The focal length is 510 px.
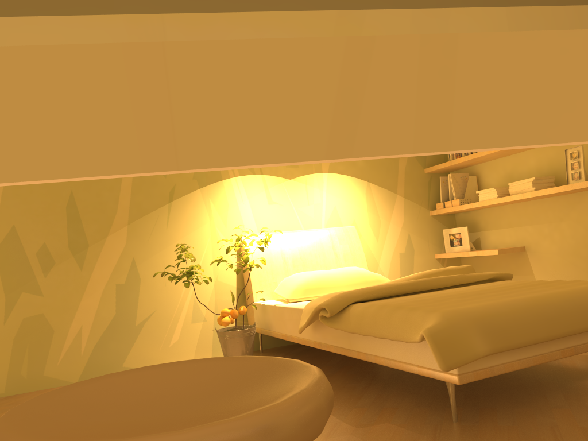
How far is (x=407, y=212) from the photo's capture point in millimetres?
4631

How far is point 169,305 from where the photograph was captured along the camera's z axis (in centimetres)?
367

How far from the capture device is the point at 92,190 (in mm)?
3538

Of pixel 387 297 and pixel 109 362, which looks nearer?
pixel 387 297

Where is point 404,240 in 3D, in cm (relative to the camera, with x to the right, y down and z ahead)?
(99, 18, 458)

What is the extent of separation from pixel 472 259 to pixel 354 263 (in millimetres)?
1278

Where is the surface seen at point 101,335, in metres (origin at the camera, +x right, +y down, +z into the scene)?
(-1.31, 0.78, 3.46)

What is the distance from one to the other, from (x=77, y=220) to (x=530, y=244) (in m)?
3.45

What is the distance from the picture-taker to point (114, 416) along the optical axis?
1.77 ft

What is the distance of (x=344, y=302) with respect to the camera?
2424mm

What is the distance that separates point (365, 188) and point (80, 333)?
254cm

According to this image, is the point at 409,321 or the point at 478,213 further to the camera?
the point at 478,213

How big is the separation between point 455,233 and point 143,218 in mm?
2684

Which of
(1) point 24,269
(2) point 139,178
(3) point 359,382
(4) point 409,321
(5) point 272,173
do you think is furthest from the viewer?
(5) point 272,173

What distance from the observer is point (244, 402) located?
0.52 metres

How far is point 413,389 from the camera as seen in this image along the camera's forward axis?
94.7 inches

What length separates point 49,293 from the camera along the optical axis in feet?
11.0

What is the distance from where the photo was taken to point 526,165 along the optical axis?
161 inches

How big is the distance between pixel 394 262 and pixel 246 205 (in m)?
1.45

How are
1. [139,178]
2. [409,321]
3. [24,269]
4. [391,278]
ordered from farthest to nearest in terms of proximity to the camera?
[391,278]
[139,178]
[24,269]
[409,321]

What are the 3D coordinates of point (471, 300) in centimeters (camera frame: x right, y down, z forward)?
(74, 33, 212)

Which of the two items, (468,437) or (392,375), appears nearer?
(468,437)

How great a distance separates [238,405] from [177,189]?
339 centimetres
